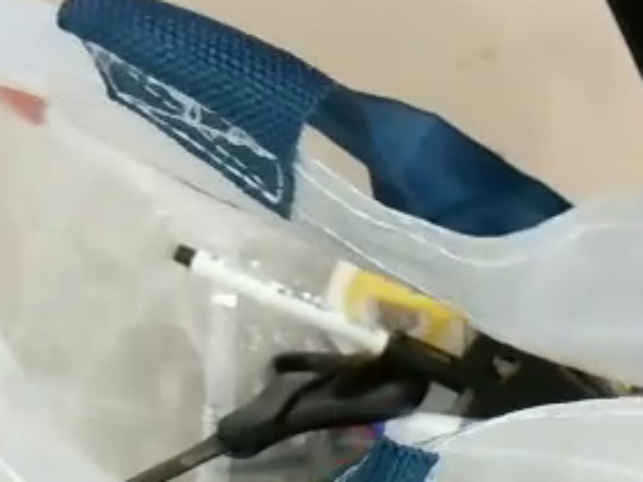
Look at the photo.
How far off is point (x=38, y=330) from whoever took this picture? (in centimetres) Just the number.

40.7

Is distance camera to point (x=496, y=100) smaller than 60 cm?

Yep.

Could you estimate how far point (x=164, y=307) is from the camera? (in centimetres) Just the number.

40.6

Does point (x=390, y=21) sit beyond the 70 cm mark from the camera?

Nope.

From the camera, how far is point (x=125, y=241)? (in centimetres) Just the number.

41.5

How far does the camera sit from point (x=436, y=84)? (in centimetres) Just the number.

46.0

